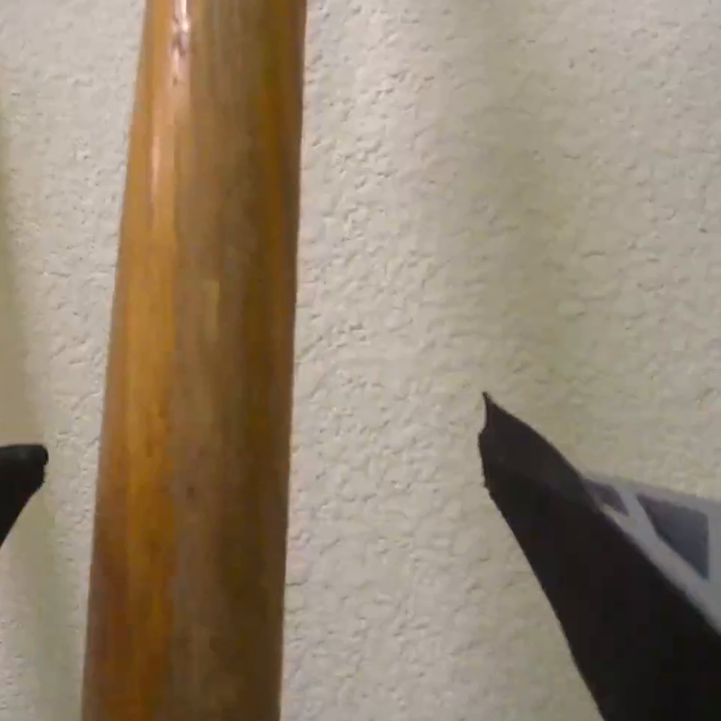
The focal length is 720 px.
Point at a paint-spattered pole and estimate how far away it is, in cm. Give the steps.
Pixel: (192, 460)
Edge pixels: (117, 275), (294, 282)
Size in the image = sqrt((294 - 117)^2 + (282 - 275)^2) = 177 px
Physical size: about 2.7 cm
Distance from the camera = focal length * physical size / size in the image = 720 * 2.7 / 177 = 11.0 cm
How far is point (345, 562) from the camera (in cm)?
22.1
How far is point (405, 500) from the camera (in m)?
0.218
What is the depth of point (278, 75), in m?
0.118
